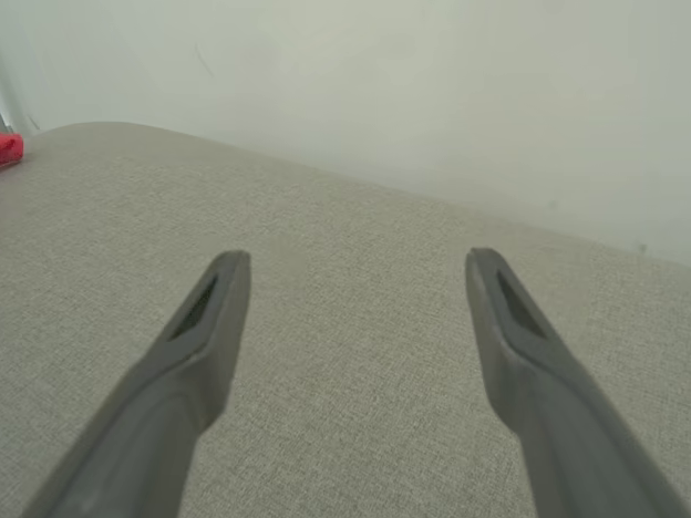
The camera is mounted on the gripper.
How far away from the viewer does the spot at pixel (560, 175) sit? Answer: roughly 49.4 cm
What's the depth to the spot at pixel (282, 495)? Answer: roughly 21.7 cm
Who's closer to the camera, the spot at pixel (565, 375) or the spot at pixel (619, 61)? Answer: the spot at pixel (565, 375)
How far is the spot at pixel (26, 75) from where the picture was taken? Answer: roughly 88.2 cm
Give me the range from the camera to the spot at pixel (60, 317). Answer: roughly 30.4 cm
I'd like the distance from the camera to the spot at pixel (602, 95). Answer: roughly 43.5 cm
